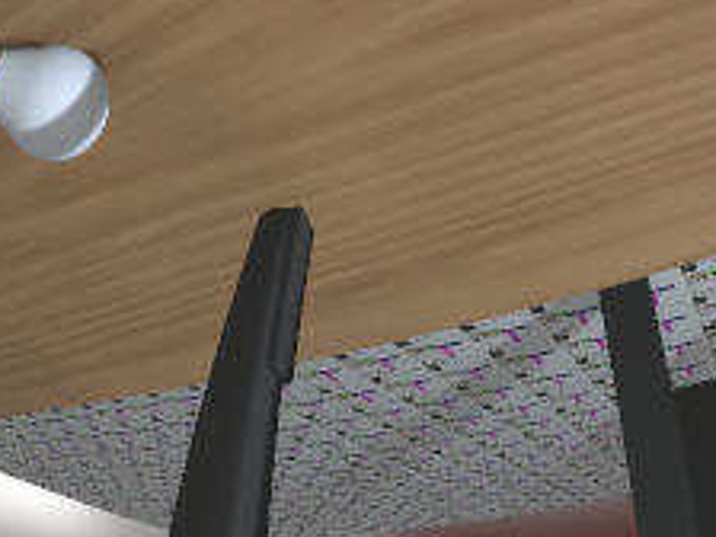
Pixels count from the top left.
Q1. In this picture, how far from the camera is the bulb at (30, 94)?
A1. 178 mm

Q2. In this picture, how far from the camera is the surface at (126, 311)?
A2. 342 mm

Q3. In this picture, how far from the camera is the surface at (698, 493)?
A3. 2333 mm

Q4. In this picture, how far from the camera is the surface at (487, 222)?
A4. 263 mm

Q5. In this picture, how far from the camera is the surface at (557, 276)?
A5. 295 mm

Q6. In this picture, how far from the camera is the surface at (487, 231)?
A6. 268 mm

